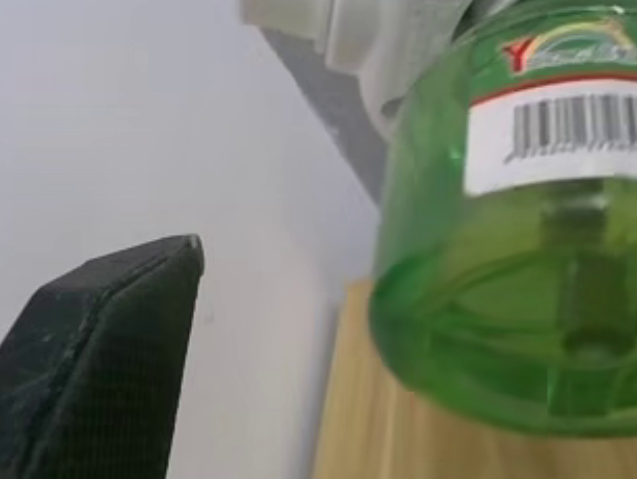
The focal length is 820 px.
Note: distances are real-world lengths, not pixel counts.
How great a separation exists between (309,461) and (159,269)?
413 millimetres

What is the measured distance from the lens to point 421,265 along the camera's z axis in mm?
74

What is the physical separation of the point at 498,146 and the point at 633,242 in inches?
0.55

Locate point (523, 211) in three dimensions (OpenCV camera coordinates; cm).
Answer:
(1.7, -0.2, 6.6)

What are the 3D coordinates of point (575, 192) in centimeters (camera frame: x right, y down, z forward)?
(2.1, -0.4, 6.5)

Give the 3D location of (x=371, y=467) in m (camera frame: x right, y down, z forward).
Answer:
(0.030, 0.126, 0.461)

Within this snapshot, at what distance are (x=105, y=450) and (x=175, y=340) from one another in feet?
0.064

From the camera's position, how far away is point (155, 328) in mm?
86

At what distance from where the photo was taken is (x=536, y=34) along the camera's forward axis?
0.076 metres

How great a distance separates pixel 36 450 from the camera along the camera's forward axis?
0.211ft

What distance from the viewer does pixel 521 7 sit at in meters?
0.083

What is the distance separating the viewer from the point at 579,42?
2.85 inches

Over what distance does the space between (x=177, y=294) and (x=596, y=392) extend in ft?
0.150

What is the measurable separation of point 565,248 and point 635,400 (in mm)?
26

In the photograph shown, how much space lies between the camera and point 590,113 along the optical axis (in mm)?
67

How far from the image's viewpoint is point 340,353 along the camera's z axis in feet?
1.821

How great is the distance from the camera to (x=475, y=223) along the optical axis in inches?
2.69
